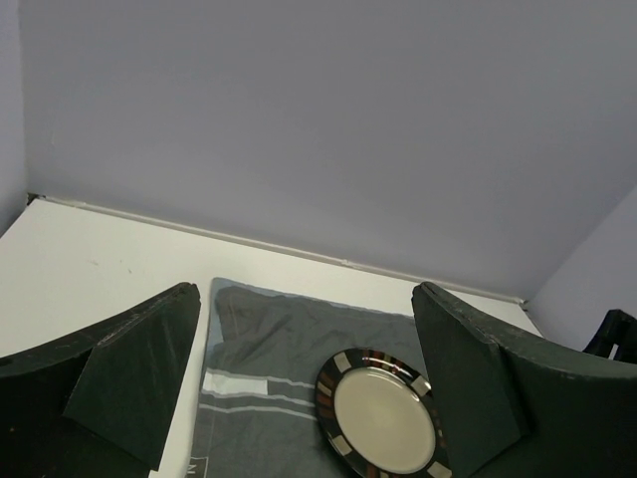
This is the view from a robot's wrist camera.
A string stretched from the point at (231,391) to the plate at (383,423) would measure 22 centimetres.
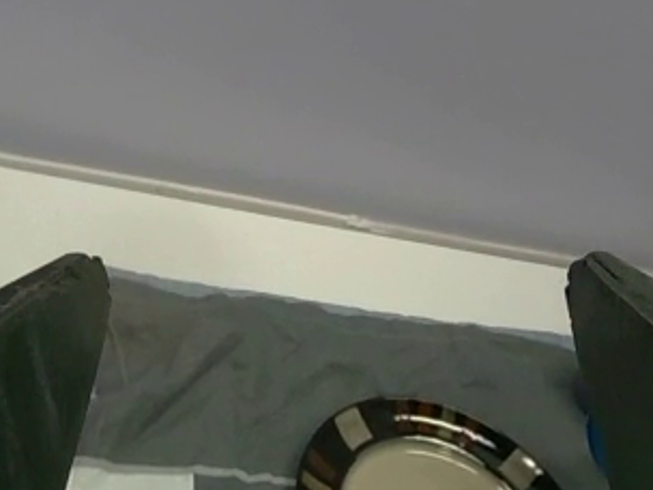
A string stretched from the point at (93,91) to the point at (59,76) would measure 3 centimetres.
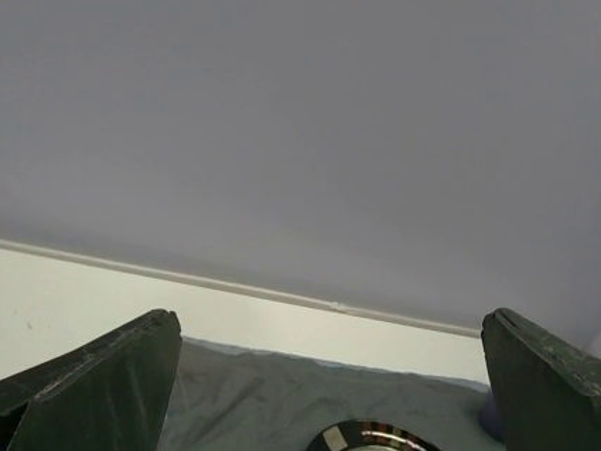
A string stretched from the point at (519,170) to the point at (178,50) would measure 51 centimetres.
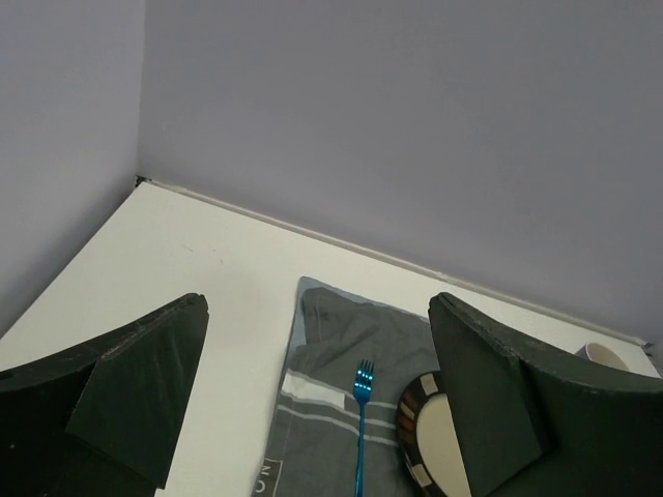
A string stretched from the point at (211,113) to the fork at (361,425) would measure 52 centimetres.
